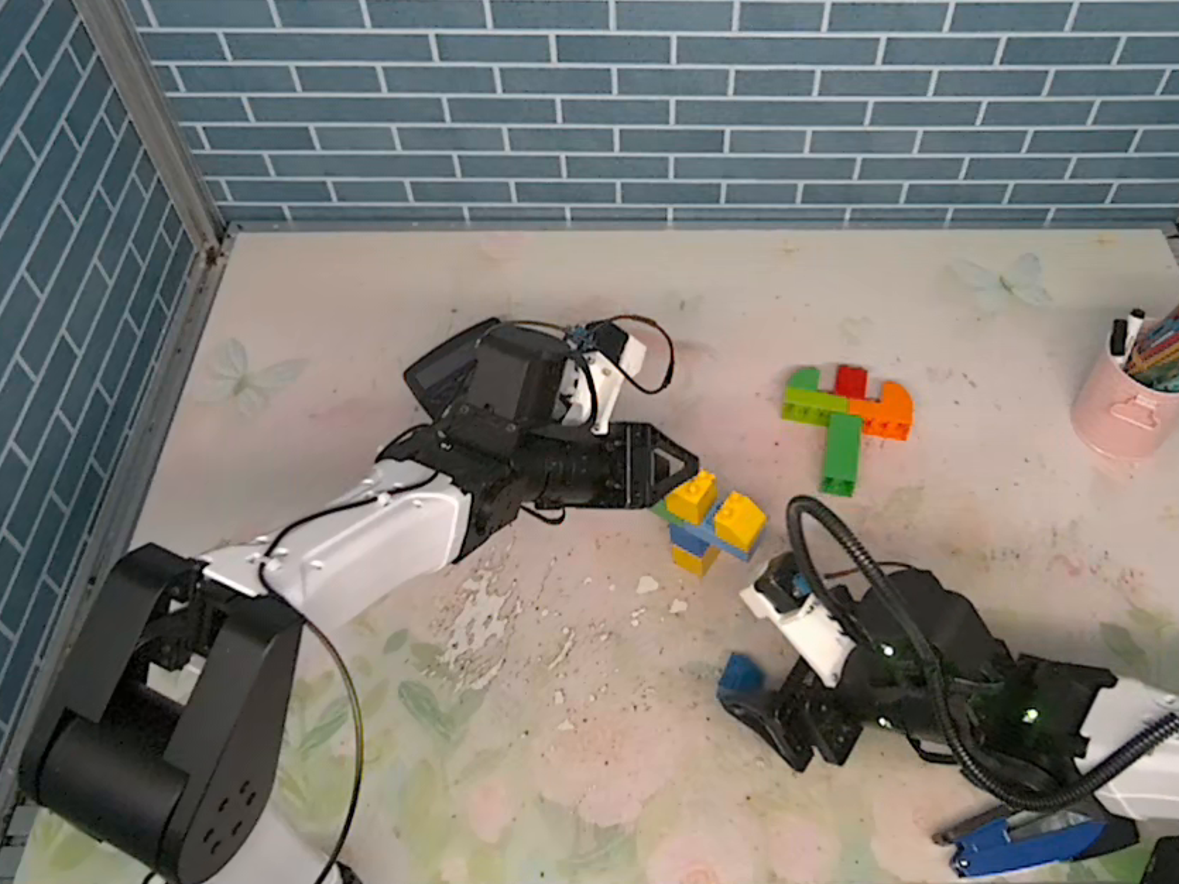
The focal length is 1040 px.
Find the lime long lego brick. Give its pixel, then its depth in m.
(808, 407), 1.059 m
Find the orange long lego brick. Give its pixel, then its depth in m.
(891, 417), 1.043 m
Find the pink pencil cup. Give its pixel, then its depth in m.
(1126, 417), 0.983 m
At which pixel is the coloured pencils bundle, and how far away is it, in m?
(1175, 350), 0.970 m
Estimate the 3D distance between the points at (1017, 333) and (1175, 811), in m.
0.666
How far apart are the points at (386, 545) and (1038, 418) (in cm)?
73.5
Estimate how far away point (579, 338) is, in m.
0.814
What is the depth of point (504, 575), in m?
0.955
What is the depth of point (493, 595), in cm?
94.2
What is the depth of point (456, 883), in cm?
79.2
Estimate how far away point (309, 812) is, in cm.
82.7
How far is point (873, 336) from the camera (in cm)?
114.4
